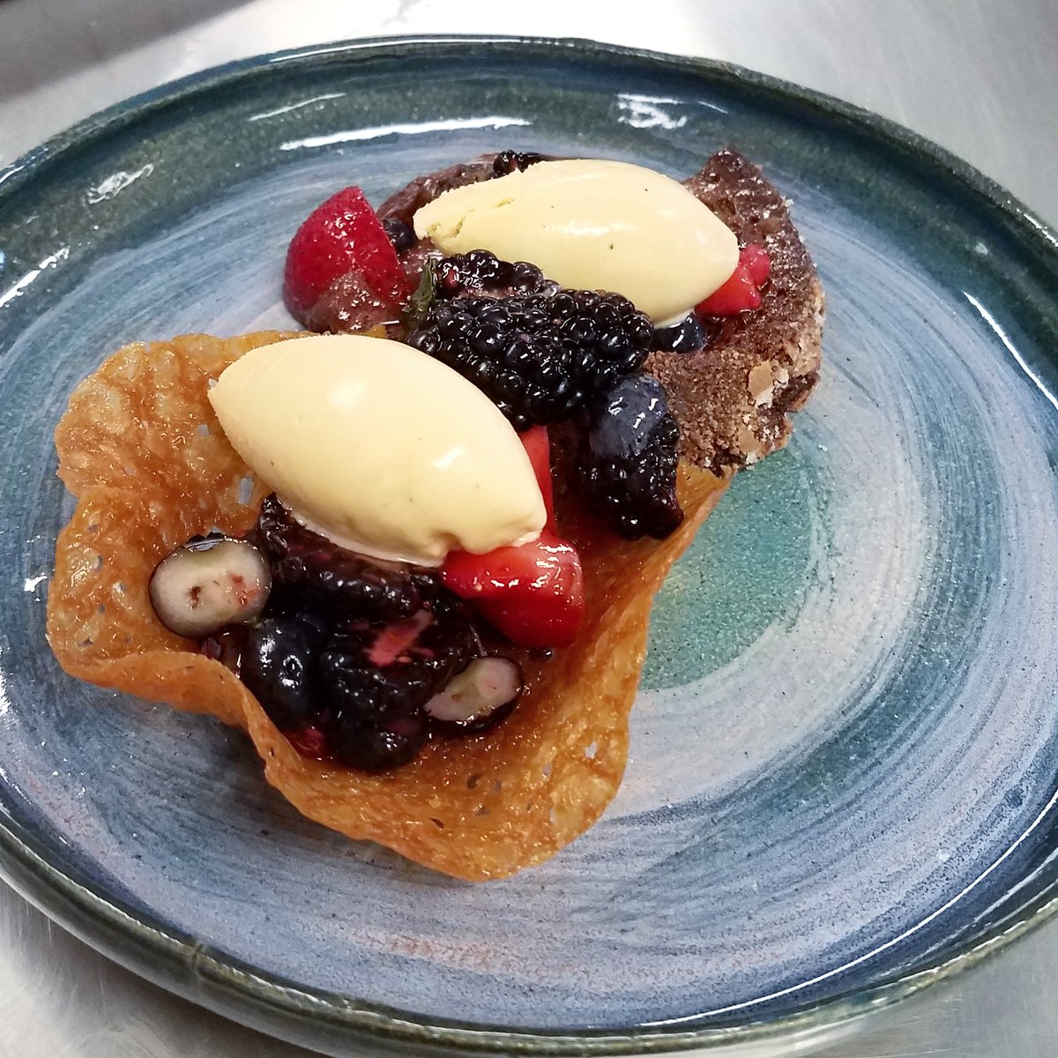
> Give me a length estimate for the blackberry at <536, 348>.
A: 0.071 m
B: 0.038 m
B
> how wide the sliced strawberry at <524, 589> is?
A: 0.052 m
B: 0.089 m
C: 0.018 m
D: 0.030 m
C
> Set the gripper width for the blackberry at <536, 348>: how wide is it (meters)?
0.026 m
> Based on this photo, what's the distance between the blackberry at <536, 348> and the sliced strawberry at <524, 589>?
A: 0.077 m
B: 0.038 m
B
